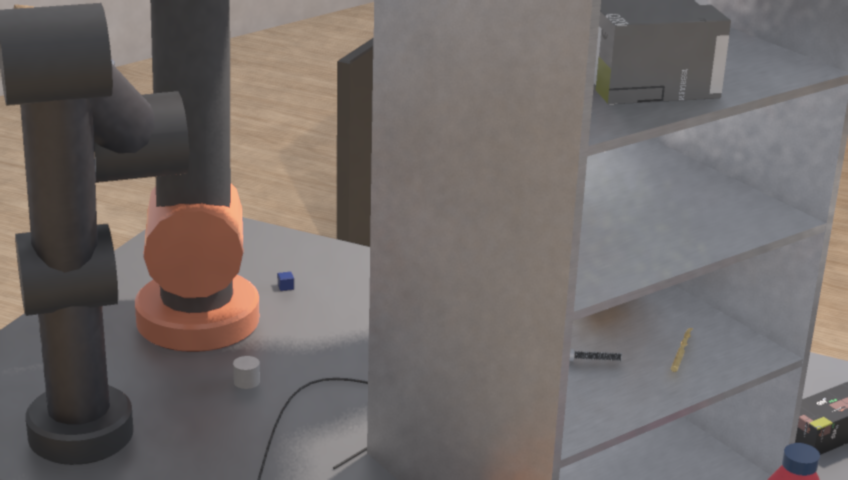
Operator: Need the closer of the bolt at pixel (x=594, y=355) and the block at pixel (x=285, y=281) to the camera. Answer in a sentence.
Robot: Pretty sure it's the bolt.
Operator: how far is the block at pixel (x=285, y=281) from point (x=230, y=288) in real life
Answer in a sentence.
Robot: That's roughly 0.11 m.
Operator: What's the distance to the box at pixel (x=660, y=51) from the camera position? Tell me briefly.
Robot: Roughly 1.16 m from the viewpoint.
